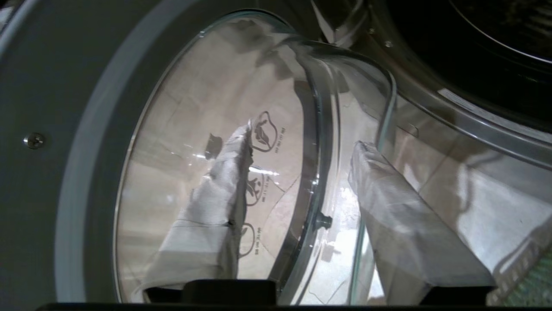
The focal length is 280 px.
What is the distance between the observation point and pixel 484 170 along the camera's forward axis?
0.719 m

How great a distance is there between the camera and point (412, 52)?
44.2 centimetres

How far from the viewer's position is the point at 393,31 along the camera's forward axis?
0.415 meters

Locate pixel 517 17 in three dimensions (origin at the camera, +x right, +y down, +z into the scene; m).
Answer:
(0.367, -0.215, 0.422)

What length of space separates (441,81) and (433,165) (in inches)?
14.78

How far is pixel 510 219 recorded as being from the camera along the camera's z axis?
2.236 feet

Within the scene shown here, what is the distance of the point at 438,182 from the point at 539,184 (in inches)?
8.23

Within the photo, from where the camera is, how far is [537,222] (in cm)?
65.9

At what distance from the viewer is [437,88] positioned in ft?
1.587

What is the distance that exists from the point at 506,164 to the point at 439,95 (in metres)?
0.362

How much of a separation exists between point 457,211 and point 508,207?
11.0 centimetres

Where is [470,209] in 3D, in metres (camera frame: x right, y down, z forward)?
(0.505, 0.131, 0.722)

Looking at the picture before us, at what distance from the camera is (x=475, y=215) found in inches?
28.14

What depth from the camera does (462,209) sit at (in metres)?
0.730

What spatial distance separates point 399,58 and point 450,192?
1.531 feet

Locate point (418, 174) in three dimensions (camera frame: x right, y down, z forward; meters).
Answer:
(0.403, 0.045, 0.789)

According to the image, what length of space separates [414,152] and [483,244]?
0.936ft

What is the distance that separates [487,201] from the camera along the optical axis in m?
0.707
